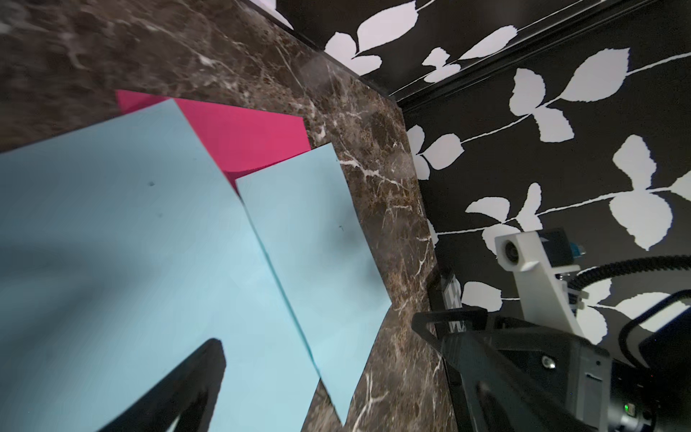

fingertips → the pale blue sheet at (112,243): 11.1cm
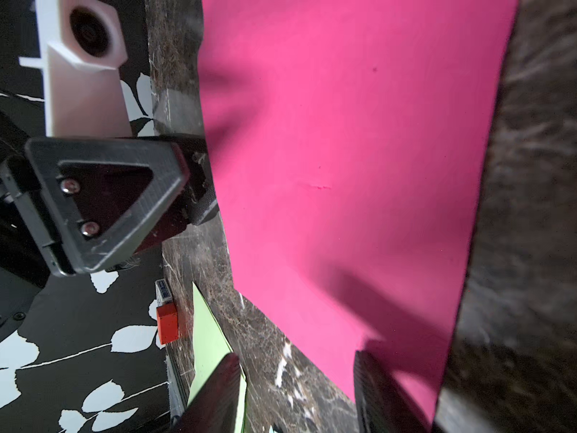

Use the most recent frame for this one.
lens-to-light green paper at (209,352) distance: 27.3cm
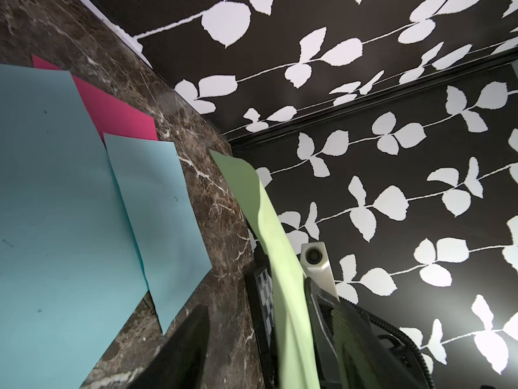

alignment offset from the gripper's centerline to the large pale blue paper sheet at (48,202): left: 16.5cm, then up: 0.6cm
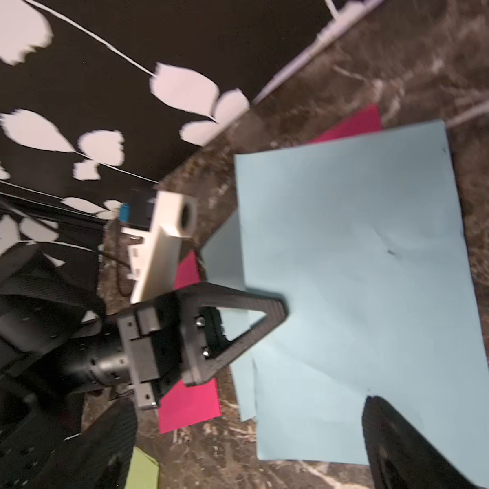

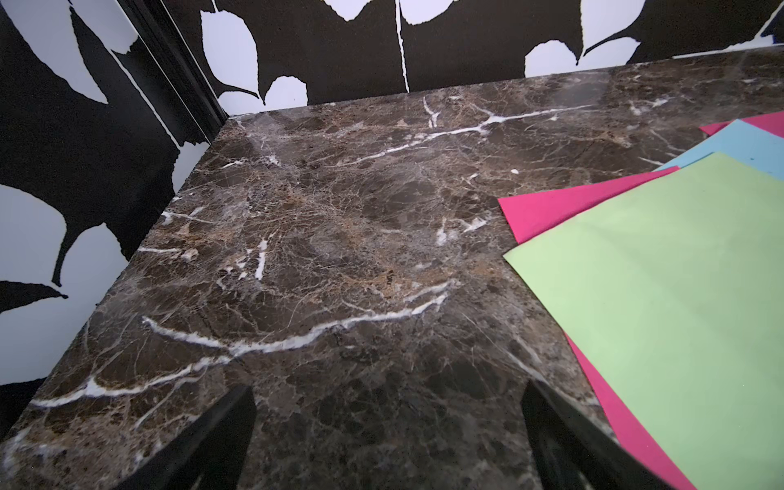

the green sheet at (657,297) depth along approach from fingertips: 6.9cm
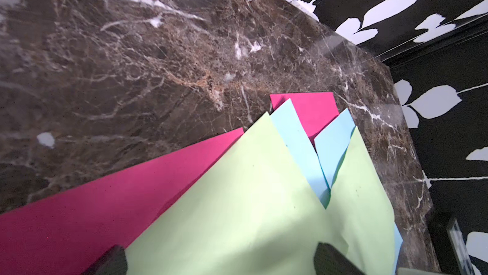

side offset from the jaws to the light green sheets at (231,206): right: 0.9cm
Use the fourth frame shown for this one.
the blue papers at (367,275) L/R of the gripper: right
